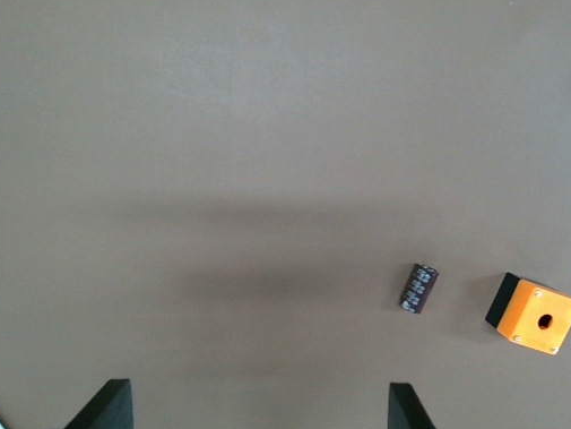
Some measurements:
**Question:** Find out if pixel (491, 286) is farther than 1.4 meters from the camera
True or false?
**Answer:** false

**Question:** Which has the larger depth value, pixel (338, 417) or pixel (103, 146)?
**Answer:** pixel (338, 417)

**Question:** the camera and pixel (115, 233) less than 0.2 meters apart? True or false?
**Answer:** false

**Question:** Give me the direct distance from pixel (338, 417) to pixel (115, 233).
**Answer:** 0.396 meters

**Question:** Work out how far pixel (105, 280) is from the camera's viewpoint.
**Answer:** 0.552 meters

